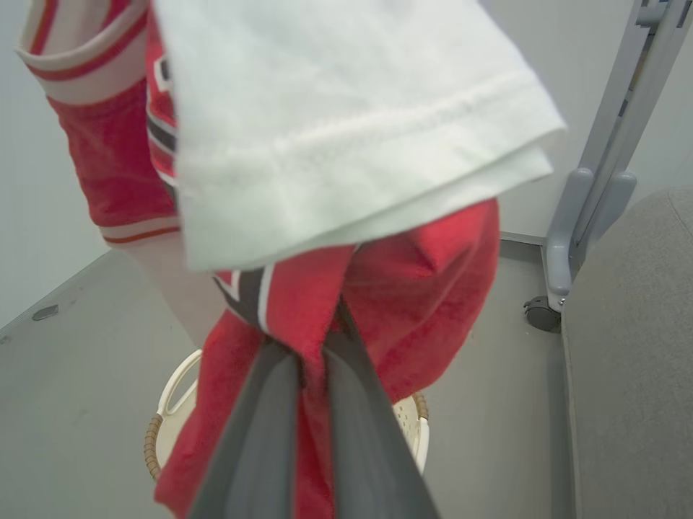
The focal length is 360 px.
Work out how far the basket at column 166, row 411 is from the camera's viewpoint.
[A] 25.7 cm
[B] 16.5 cm
[C] 40.1 cm
[C]
farther from camera: point column 565, row 451 or point column 619, row 309?
[A] point column 565, row 451
[B] point column 619, row 309
[A]
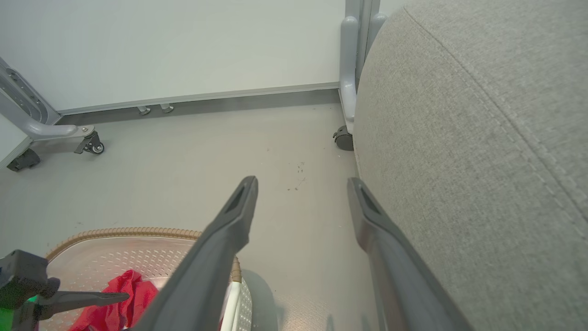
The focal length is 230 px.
Work out how far point column 513, row 132 is from the camera's viewpoint.
[A] 6.2 cm
[B] 11.5 cm
[B]
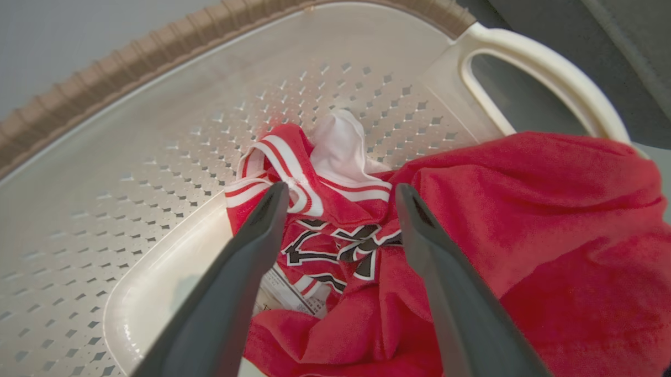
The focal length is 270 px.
Work out how far point column 212, row 238 is from the camera's viewpoint.
[A] 37.5 cm
[B] 117.5 cm
[C] 66.4 cm
[D] 21.2 cm
[D]
